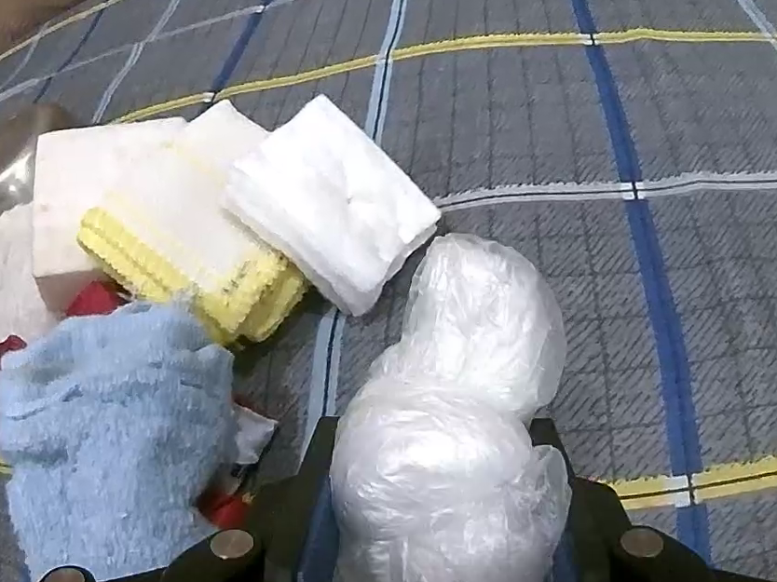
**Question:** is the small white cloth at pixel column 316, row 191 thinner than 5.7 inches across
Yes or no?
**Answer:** yes

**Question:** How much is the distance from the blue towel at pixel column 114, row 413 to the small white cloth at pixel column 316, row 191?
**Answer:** About 9.0 centimetres, straight-line.

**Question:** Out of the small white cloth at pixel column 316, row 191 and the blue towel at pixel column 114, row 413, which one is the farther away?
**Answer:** Probably the small white cloth.

